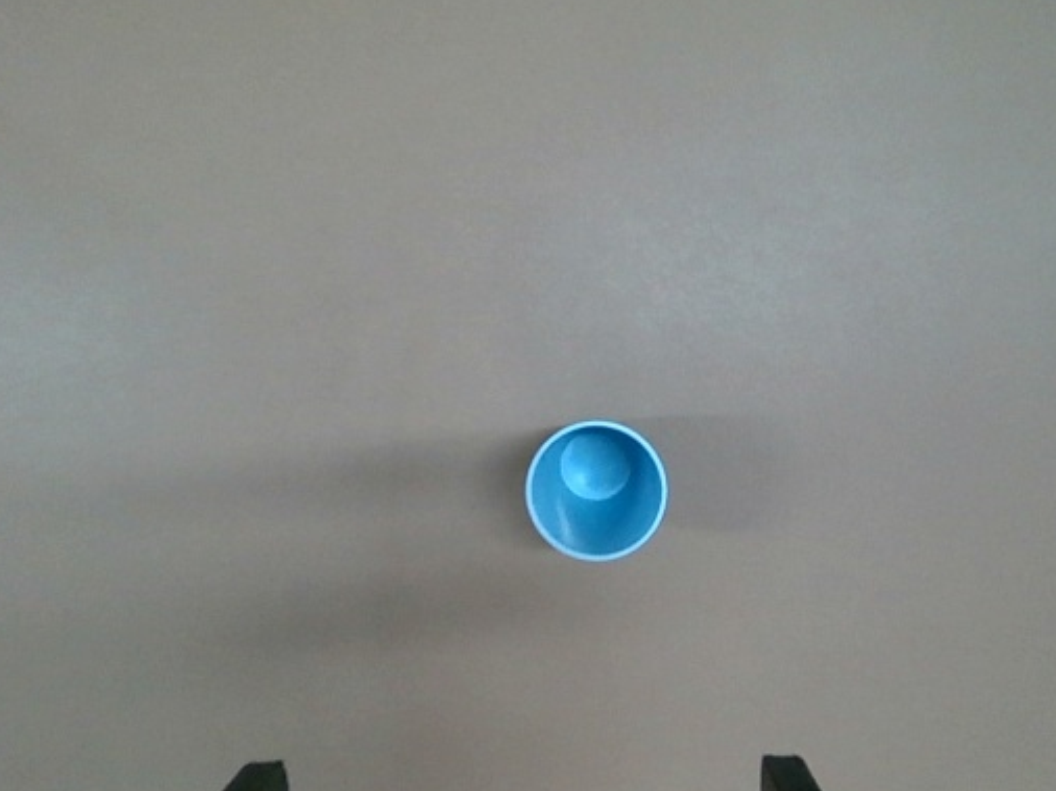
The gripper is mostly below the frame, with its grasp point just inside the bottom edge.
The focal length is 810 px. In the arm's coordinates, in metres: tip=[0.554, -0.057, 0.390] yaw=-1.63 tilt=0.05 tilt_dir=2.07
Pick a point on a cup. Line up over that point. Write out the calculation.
Cup: pixel (595, 476)
Going straight down, the gripper lands at: (581, 485)
Offset right in the image ≈ 0.011 m
Offset up in the image ≈ 0.006 m
Image right, in the arm's axes = (cos(yaw), sin(yaw)) = (cos(-1.63), sin(-1.63)) = (-0.059, -0.998)
Image up, in the arm's axes = (-sin(yaw), cos(yaw)) = (0.998, -0.059)
Move = offset right × image right + offset up × image up = 0.011 × (-0.059, -0.998) + 0.006 × (0.998, -0.059) = (0.005, -0.011) m
New position = tip + move = (0.554, -0.057) + (0.005, -0.011) = (0.559, -0.068) m
Distance to move = √(0.005² + (-0.011)²) = 0.012 m
Lined up to begin with (within 0.02 m)? 0.012 < 0.02, so yes
